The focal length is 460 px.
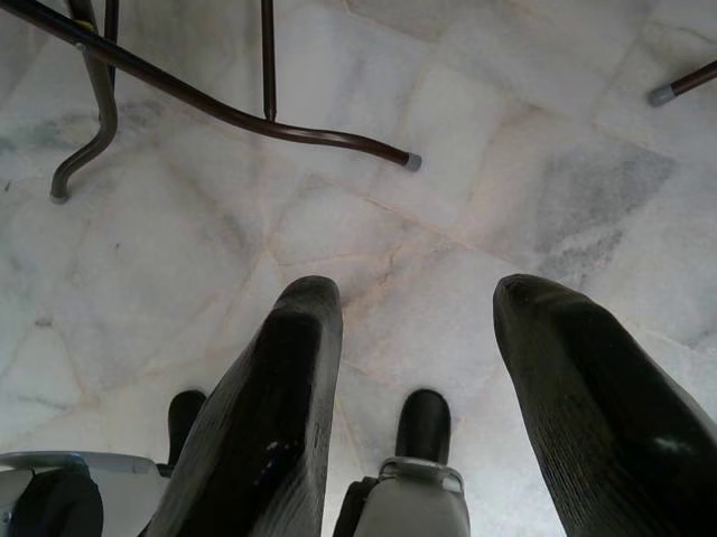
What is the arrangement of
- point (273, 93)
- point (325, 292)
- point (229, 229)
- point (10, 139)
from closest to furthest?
point (325, 292) < point (273, 93) < point (229, 229) < point (10, 139)

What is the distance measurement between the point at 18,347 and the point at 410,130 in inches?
30.05

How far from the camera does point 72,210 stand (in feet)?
2.687

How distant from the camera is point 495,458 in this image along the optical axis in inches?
24.44

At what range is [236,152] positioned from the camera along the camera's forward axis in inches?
30.95

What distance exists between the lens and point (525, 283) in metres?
0.093

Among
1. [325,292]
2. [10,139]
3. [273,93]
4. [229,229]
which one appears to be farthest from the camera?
[10,139]

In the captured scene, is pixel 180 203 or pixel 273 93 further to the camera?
pixel 180 203

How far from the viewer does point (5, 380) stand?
76.8 cm

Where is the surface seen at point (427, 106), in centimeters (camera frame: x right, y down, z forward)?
(11.2, -26.4, 75.1)

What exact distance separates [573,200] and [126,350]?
74.6 cm

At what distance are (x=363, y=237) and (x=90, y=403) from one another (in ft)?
1.702

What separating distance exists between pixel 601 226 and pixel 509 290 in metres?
0.661

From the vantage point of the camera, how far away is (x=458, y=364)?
2.143 feet

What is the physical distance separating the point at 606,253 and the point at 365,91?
1.518ft

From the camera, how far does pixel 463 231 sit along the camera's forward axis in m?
0.695

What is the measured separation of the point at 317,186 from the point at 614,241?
46.0cm

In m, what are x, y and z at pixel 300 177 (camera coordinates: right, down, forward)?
(-0.098, -0.148, 0.756)

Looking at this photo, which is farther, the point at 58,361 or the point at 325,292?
the point at 58,361

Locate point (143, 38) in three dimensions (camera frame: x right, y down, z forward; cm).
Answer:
(-42.4, -44.8, 88.5)

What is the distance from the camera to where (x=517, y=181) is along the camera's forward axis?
2.298ft

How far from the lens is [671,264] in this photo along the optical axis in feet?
2.113
